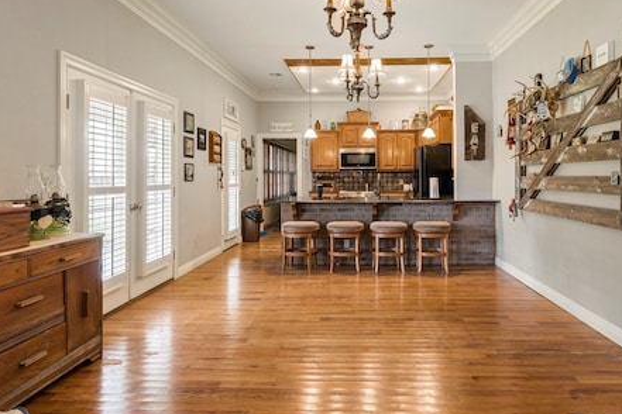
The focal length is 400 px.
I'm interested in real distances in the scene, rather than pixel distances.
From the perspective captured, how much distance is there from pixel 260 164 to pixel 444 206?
14.6 ft

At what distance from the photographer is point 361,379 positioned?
249 cm

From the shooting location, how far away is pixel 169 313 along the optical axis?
3.86 m

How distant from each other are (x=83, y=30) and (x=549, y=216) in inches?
173

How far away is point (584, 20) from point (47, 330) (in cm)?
434

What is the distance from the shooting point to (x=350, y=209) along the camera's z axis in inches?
219

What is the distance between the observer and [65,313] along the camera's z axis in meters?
2.63

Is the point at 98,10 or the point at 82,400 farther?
the point at 98,10

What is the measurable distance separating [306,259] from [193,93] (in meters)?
2.70

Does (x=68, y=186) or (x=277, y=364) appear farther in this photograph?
(x=68, y=186)

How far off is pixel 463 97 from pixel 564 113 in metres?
2.07

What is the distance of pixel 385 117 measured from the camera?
27.3 ft

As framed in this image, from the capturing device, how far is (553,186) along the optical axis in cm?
346

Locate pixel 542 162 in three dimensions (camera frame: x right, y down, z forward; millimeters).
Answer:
(2273, -434, 3680)

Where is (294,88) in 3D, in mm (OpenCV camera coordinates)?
(-311, -2377, 7864)

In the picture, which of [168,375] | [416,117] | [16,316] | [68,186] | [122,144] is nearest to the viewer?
[16,316]

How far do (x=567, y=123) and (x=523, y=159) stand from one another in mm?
945

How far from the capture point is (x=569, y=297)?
3.38 metres

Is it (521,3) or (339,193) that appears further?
(339,193)

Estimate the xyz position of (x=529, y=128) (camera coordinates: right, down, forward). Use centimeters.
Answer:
(228, -81, 389)

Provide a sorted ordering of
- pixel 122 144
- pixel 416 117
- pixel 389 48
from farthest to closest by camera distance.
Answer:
pixel 416 117, pixel 389 48, pixel 122 144

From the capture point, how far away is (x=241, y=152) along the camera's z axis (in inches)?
298

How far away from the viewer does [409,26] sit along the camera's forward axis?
4.48 m
